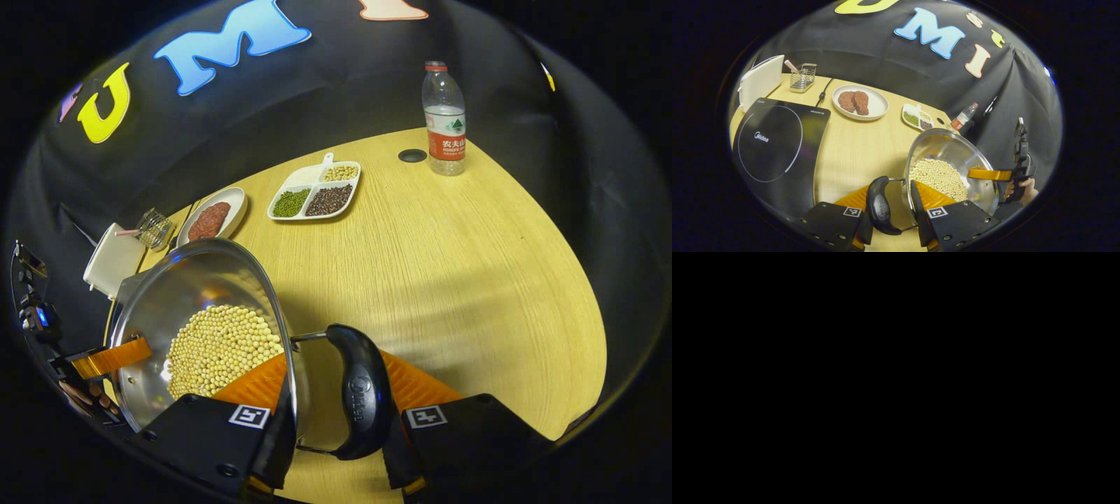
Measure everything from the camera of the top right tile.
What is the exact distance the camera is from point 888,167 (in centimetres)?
26.7

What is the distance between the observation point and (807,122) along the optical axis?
0.188 metres

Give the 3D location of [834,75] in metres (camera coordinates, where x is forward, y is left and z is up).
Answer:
(0.450, 0.313, 0.307)

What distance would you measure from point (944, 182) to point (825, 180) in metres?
0.245

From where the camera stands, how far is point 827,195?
0.145m

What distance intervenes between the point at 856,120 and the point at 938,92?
56.6 centimetres

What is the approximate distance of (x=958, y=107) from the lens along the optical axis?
30.21 inches

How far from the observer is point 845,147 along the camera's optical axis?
0.249 meters

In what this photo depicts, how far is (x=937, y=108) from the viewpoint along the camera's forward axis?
76.2 cm

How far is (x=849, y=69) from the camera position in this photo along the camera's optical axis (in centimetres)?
45.1

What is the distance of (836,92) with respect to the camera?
348 millimetres

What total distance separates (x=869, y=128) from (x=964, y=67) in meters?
0.706

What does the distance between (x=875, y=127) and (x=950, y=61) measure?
599 millimetres

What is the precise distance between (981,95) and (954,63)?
1.394 ft

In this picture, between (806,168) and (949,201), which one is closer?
(949,201)

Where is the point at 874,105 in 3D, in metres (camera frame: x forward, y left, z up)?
(0.415, 0.080, 0.096)

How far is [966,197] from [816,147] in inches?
13.54

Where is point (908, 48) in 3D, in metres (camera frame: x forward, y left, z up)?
(0.413, -0.060, 0.441)

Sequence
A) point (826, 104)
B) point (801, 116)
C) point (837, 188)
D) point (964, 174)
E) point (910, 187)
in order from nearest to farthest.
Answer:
point (910, 187) → point (837, 188) → point (801, 116) → point (964, 174) → point (826, 104)

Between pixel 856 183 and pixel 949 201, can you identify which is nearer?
pixel 949 201

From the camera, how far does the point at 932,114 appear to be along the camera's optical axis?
0.639 metres

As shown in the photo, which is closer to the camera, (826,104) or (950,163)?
(950,163)

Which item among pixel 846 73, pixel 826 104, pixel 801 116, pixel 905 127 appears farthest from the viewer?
pixel 846 73
